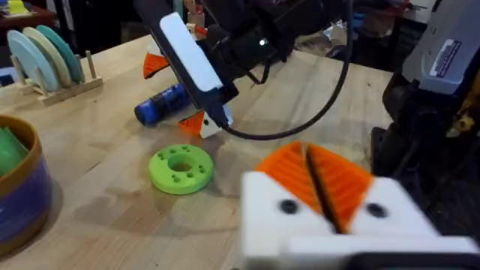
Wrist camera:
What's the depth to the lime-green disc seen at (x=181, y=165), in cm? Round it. 41 centimetres
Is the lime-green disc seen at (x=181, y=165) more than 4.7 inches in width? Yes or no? no
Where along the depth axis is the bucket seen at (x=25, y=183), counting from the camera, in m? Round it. 0.26 metres
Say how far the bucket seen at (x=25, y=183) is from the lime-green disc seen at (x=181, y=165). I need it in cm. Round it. 19 centimetres
